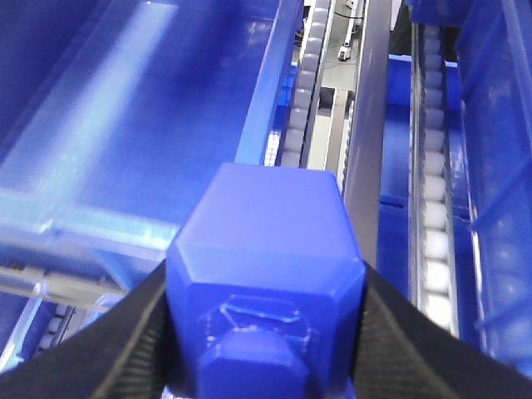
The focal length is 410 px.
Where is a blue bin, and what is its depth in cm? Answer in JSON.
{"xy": [149, 108], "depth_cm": 52.5}
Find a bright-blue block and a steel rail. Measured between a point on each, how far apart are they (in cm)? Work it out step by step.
Bright-blue block: at (266, 249), depth ~ 8.8 cm
Steel rail: at (366, 124), depth ~ 47.6 cm
Difference in the image plane ~ 14.4 cm
Depth difference = 47.6 - 8.8 = 38.8 cm
Straight-line distance = sqrt(difference in the image plane**2 + depth difference**2) = sqrt(14.4**2 + 38.8**2) = 41.4 cm
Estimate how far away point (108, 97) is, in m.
0.534
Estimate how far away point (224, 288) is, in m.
0.080
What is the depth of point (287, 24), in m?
0.368
